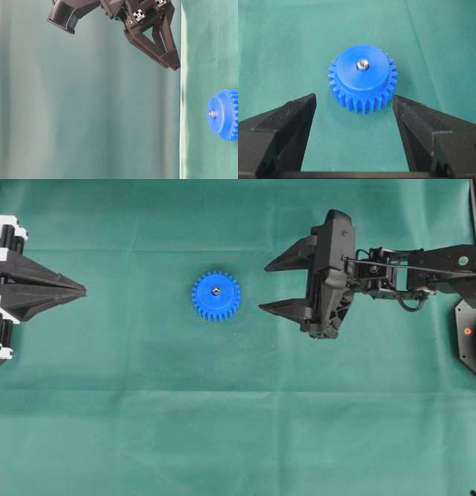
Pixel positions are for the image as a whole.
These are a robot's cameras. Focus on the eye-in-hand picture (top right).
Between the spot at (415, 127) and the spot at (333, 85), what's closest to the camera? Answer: The spot at (415, 127).
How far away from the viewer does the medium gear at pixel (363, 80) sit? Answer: 257 mm.
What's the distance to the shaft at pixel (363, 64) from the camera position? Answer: 260 mm.
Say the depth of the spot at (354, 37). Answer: 336 mm.
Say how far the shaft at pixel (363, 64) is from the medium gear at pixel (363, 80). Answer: 17 mm.
